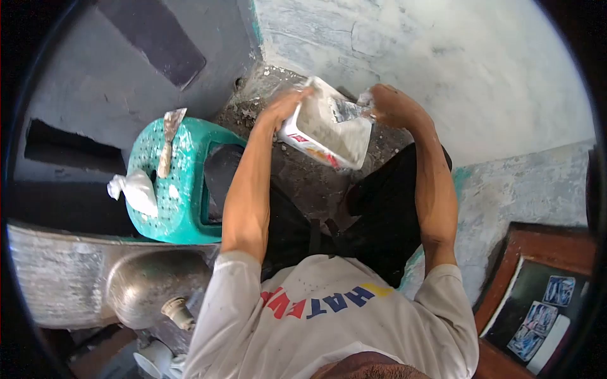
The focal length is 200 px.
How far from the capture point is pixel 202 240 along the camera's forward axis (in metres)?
0.431

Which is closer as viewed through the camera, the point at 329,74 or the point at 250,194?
the point at 250,194

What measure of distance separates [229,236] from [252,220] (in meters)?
0.047

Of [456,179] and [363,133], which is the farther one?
[456,179]

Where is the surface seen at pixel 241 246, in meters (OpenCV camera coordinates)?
(-0.099, 0.083, 0.288)

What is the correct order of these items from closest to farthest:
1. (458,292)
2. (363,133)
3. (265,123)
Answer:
(458,292) < (265,123) < (363,133)

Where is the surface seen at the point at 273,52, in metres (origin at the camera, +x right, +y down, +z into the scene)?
(-0.152, -0.671, 0.739)

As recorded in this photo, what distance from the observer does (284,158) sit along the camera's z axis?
0.840 metres

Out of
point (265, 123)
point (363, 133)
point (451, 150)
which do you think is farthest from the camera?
point (451, 150)

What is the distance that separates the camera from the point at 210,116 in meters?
0.789

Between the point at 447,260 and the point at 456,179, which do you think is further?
the point at 456,179

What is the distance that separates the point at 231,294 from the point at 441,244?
14.03 inches

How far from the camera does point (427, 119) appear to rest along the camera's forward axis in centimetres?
25.8

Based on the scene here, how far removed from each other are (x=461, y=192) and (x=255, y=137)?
875 mm

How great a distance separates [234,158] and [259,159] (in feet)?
0.194

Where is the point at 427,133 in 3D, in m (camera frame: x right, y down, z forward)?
(0.199, -0.098, 0.262)

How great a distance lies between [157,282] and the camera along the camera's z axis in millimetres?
398

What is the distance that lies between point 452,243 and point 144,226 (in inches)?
26.90

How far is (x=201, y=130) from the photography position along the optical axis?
1.292 feet

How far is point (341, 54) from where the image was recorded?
0.585 m

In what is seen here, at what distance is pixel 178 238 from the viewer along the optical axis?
1.223 ft

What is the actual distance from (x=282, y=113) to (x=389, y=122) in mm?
217

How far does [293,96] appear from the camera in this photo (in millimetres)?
377
